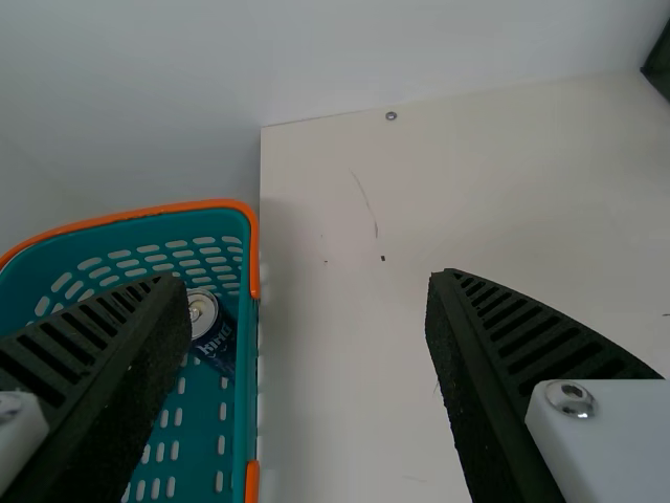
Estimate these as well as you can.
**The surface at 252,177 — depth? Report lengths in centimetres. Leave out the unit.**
60.9

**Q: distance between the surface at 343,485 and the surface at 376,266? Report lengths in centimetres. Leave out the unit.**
19.3

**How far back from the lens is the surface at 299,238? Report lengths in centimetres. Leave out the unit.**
43.8

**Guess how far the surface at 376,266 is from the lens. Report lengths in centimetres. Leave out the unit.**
40.9

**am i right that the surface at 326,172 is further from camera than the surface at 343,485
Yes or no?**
Yes

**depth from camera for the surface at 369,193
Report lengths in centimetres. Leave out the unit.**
45.7

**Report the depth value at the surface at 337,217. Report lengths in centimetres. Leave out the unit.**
44.5

